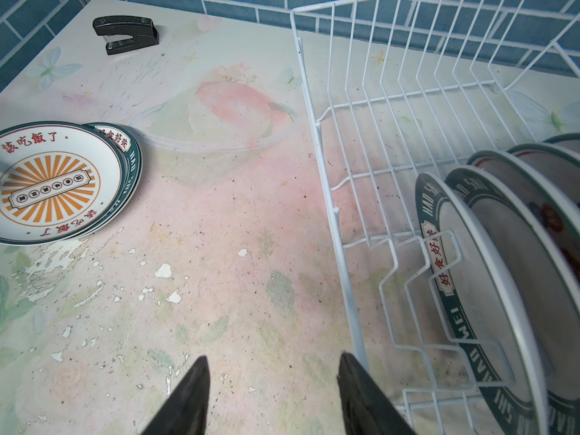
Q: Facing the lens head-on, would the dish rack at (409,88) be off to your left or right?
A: left
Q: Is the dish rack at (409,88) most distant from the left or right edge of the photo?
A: left
